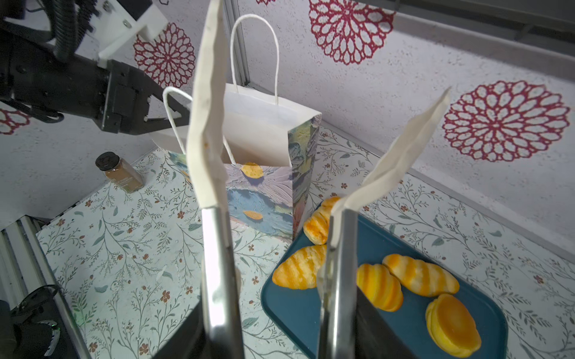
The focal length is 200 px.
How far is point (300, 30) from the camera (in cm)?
54.5
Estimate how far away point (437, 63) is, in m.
0.400
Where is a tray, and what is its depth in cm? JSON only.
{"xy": [292, 307], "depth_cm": 37.9}
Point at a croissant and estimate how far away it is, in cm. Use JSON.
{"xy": [422, 277], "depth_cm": 36.6}
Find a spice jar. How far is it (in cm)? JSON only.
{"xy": [120, 172], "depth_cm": 47.1}
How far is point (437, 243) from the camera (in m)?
0.439
